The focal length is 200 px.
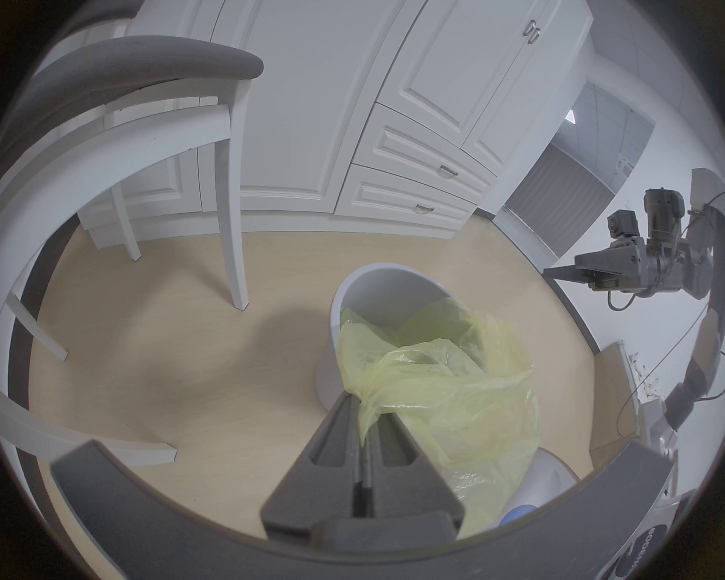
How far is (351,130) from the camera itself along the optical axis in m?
0.42

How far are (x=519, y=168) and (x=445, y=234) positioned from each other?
67.17 inches

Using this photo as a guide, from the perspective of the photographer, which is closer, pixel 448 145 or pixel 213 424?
pixel 213 424

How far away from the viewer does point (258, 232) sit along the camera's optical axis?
56.9cm

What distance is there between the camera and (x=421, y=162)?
58.7 centimetres

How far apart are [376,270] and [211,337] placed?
0.35m

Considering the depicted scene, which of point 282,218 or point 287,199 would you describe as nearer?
point 287,199

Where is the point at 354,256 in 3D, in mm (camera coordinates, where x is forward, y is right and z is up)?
(667, -27, 120)

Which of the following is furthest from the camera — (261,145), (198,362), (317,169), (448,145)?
(448,145)

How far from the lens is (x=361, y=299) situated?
30.2 centimetres

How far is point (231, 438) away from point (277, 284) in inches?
14.03

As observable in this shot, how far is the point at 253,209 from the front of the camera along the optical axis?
0.49 meters

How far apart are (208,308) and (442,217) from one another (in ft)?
3.25

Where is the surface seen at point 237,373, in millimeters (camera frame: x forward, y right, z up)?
(316, -236, -156)

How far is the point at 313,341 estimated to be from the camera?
0.42 metres

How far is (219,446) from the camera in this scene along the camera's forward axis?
0.738 feet

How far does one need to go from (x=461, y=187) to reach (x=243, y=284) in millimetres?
913

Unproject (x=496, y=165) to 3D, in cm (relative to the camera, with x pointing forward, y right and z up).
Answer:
(71.2, 63.3, 59.2)

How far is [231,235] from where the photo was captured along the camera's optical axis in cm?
25.5

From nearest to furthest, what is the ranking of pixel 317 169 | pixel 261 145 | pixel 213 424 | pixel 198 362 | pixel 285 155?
pixel 213 424
pixel 198 362
pixel 261 145
pixel 285 155
pixel 317 169

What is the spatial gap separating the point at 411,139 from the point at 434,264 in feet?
1.70

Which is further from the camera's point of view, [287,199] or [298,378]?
[287,199]

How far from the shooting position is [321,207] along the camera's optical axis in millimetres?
593
